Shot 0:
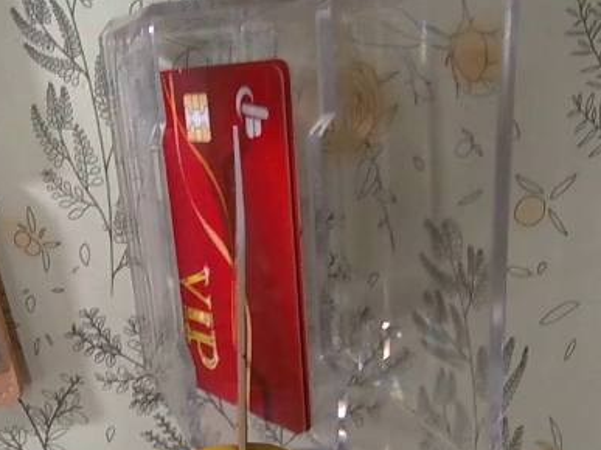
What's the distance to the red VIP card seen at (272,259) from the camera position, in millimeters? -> 136 millimeters.
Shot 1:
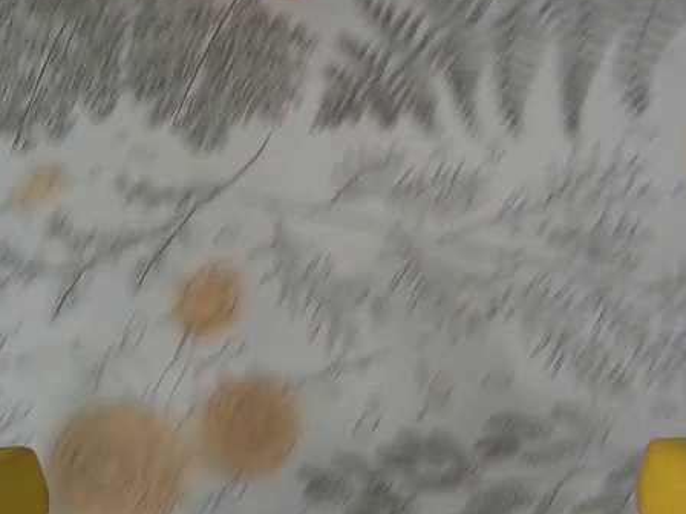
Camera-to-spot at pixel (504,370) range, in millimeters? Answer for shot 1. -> 175 millimeters.
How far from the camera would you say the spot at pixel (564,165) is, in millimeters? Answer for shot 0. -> 184 millimeters.
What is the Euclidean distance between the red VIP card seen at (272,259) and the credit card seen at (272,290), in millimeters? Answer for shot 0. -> 8 millimeters.
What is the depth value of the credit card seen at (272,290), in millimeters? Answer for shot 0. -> 138 millimeters.
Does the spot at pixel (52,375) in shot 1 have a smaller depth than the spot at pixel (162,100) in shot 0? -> No.
